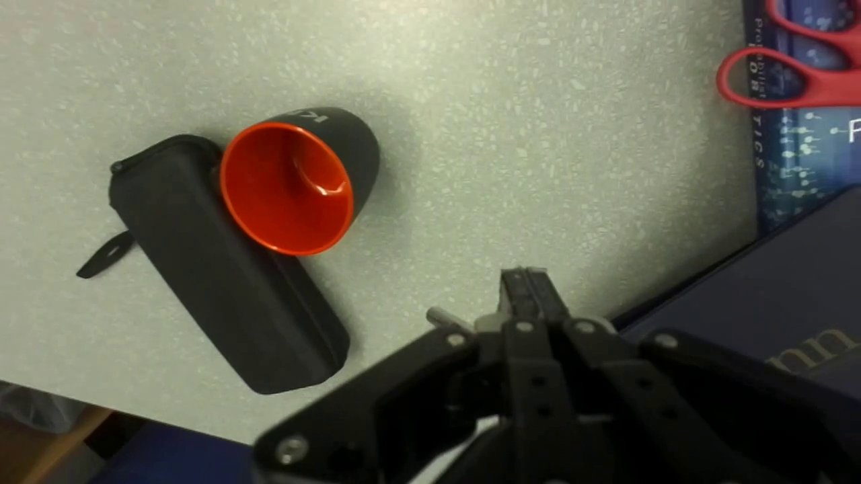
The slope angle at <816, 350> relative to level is 2°.
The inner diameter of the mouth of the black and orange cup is 3 inches.
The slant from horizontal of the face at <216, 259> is 1°.
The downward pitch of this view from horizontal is 61°.
